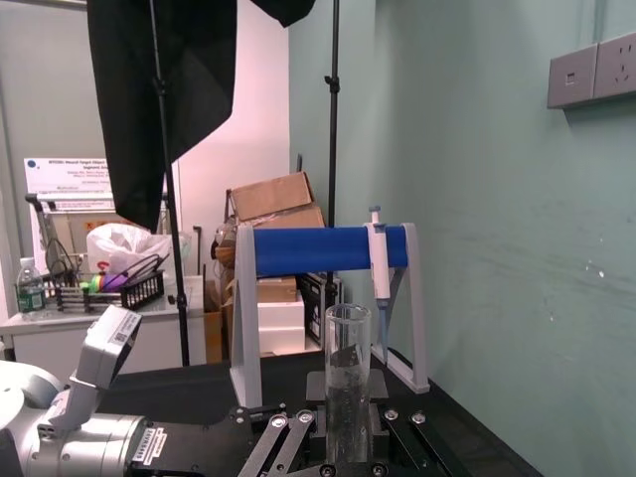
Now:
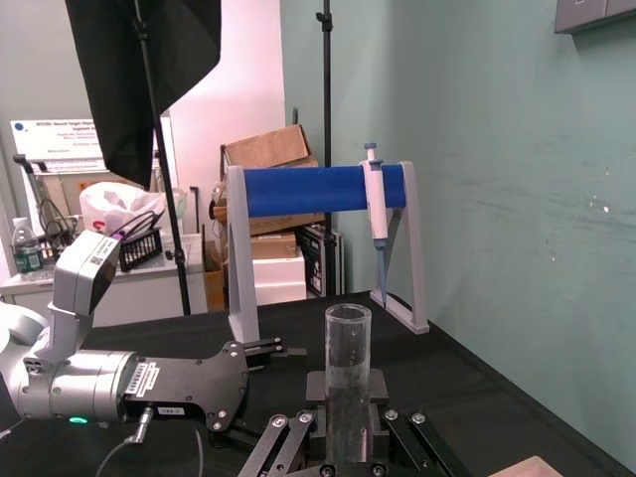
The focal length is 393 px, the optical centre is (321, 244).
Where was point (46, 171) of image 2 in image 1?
[54, 209]
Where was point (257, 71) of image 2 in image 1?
[265, 118]
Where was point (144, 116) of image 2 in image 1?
[156, 165]
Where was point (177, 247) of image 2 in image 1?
[180, 292]
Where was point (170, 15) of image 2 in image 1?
[187, 73]
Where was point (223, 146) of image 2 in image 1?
[228, 190]
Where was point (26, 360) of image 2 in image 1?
[39, 426]
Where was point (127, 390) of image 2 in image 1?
[135, 457]
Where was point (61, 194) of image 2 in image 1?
[67, 232]
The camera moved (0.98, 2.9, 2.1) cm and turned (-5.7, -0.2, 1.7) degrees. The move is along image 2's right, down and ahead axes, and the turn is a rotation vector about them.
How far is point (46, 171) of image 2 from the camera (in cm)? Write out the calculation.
Same point in image 1: (54, 209)
Lens distortion: small
Corrected for the turn = (54, 209) rotated by (5.7, 0.2, -1.7) degrees = (51, 177)
Parallax in y = 177 - 171 = 6 px, too small to triangulate
Depth ~ 160.5 cm
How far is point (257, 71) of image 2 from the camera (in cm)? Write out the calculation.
Same point in image 1: (265, 118)
Lens distortion: small
Corrected for the turn = (265, 118) rotated by (5.7, 0.2, -1.7) degrees = (260, 75)
Parallax in y = 75 - 71 = 4 px, too small to triangulate
Depth ~ 254.8 cm
